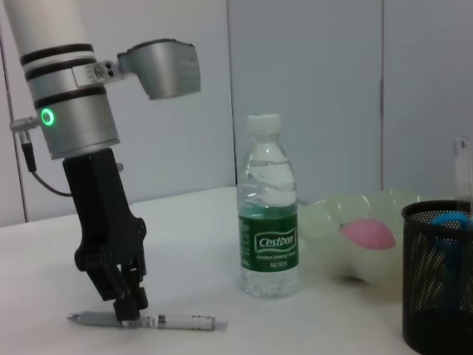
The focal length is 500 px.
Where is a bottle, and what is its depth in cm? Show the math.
Pixel: (267, 205)
Edge pixels: (264, 115), (269, 297)
Apparent size = √((269 - 264)² + (297 - 115)²) = 182 px
Physical size ≈ 17.7 cm
Distance from the camera = focal length · physical size / apparent size = 500 · 17.7 / 182 = 48.6 cm
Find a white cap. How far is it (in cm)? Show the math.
Pixel: (263, 124)
Edge pixels: (248, 125), (280, 123)
Apparent size = √((280 - 248)² + (125 - 123)²) = 32 px
Physical size ≈ 3.1 cm
Distance from the camera = focal length · physical size / apparent size = 500 · 3.1 / 32 = 48.4 cm
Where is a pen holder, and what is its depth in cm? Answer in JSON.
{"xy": [453, 265], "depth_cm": 35.8}
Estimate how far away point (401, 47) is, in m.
0.638
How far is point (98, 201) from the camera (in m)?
0.395
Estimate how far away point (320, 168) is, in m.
0.812
